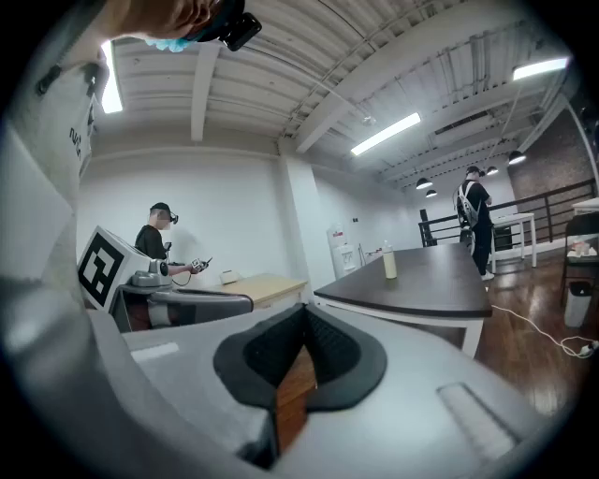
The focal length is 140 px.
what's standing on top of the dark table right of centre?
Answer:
a pale yellow bottle
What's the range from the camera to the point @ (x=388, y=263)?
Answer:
2.2 ft
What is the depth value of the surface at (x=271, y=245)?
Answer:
6.3 ft
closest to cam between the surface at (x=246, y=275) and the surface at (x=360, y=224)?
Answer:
the surface at (x=246, y=275)
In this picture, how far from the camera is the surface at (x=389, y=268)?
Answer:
2.2 ft
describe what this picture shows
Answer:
A fisheye view past a gripper's dark jaws shows a room with tables, a pale bottle, and two people in dark clothes, one wearing a headset.
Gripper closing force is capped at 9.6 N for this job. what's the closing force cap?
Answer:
9.6 N
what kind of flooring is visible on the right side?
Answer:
dark brown wood flooring
